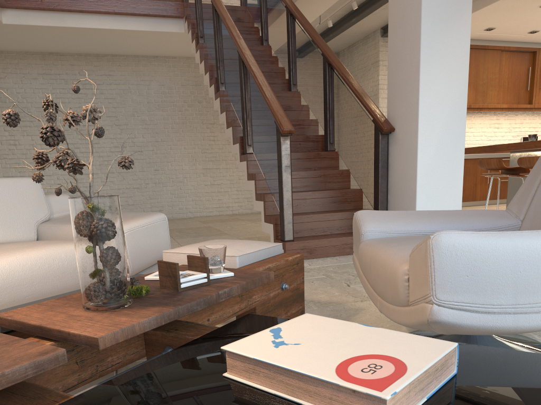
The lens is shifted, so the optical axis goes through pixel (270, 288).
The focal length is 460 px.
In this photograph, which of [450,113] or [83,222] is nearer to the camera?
[83,222]

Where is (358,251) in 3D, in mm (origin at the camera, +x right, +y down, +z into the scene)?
(368, -152, 1916)

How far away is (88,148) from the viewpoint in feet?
26.6

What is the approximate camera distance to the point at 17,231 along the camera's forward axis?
257 centimetres

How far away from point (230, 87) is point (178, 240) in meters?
1.82

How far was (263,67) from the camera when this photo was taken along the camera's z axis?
5.86 meters

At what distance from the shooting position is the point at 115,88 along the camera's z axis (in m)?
8.05

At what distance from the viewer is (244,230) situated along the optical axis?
6.28 m

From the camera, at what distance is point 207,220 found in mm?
8004

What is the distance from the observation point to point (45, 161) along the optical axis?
1.28m

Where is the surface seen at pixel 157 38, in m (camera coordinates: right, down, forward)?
(-1.76, -3.88, 7.14)

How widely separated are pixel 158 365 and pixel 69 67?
27.9 feet

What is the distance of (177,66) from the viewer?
8.28m

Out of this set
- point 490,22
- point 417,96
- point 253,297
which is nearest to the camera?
point 253,297

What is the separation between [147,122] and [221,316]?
25.4 ft

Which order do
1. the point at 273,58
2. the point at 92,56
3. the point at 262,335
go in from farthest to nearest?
the point at 92,56 > the point at 273,58 > the point at 262,335

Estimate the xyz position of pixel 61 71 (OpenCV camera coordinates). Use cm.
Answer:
(-351, -365, 774)

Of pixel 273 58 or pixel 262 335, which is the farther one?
pixel 273 58

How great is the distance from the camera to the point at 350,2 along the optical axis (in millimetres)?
6514

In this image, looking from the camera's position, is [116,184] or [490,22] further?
[116,184]

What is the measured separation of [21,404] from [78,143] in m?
8.24

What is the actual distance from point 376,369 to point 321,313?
1660mm

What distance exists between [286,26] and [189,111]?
3.37 meters
